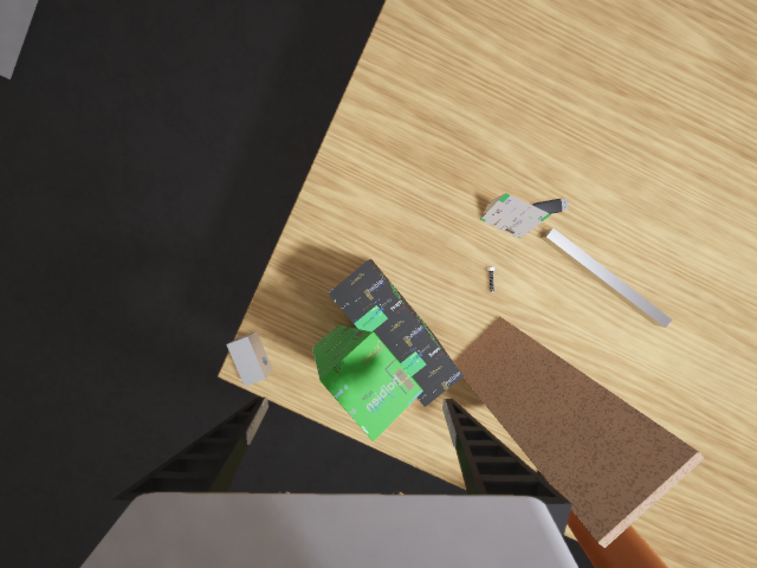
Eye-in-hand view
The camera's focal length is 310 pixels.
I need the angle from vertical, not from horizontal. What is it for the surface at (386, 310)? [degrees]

90°

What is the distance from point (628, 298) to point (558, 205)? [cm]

15.5 cm

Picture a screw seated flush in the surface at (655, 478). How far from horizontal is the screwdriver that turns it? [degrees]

19°

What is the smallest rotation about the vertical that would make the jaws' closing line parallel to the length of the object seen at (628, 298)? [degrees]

36°

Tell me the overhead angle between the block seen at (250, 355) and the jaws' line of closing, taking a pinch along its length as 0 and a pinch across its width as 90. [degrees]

69°

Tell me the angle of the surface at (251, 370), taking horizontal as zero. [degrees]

0°

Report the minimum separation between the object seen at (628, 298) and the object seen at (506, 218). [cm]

2.4 cm

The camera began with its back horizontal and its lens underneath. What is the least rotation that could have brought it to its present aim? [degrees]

5°

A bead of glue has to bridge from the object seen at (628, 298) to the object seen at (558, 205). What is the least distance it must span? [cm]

1.9 cm

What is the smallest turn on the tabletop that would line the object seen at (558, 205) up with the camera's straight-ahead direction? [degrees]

78°

